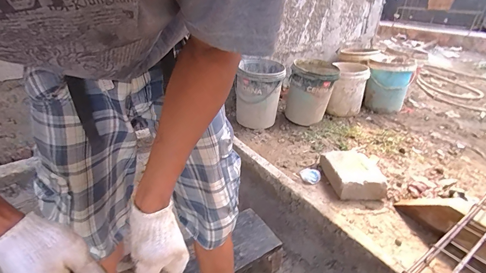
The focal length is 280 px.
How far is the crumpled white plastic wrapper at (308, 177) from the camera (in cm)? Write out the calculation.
Edge pixels: (299, 175), (321, 175)
Physical span ~ 10.5 cm
Span in the image = 321 - 299 = 22 px
Depth = focal length * physical span / span in the image = 280 * 10.5 / 22 = 133.6 cm
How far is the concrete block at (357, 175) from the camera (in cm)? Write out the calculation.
Edge pixels: (325, 176), (384, 176)
Physical span ~ 27.6 cm
Span in the image = 384 - 325 = 59 px
Depth = focal length * physical span / span in the image = 280 * 27.6 / 59 = 131.0 cm
